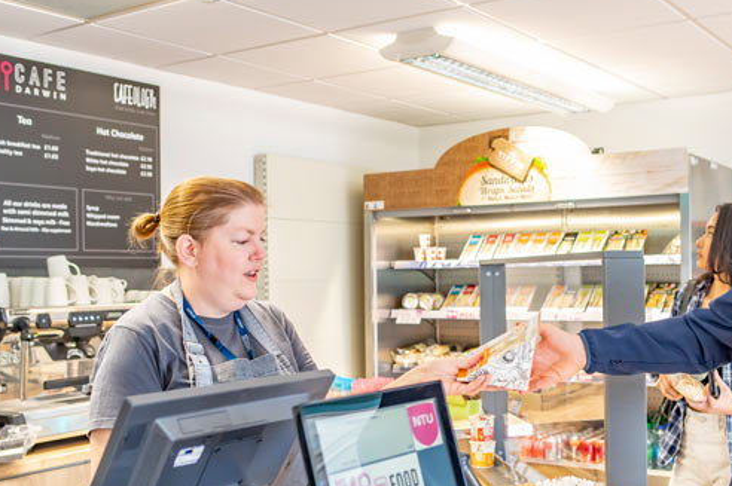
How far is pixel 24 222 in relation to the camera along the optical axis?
4.54m

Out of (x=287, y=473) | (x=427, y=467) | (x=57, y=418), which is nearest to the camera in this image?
(x=427, y=467)

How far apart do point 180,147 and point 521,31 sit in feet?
7.24

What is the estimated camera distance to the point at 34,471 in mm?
3648

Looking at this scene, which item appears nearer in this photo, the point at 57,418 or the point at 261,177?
the point at 57,418

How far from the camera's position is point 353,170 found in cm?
644

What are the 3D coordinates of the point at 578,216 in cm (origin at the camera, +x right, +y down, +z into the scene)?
(144, -18, 576)

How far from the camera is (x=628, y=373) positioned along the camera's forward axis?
2058 mm

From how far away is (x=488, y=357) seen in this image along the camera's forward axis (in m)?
2.06

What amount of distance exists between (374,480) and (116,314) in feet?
10.3

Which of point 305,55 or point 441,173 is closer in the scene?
point 305,55

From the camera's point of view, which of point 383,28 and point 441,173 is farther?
point 441,173

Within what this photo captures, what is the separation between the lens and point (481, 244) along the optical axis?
608cm

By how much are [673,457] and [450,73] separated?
252 cm

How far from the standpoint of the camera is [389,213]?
20.2 feet

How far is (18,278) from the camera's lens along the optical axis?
14.0 feet

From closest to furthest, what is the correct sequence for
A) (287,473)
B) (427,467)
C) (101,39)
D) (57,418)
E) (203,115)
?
(427,467) < (287,473) < (57,418) < (101,39) < (203,115)

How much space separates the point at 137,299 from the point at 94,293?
45 cm

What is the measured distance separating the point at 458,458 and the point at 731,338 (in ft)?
2.90

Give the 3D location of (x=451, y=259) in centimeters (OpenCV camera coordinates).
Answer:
(63, 12, 630)

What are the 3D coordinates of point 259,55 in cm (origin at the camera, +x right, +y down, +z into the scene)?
(-56, -101, 483)

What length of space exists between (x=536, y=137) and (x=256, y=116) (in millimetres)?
1825

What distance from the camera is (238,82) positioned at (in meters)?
5.53
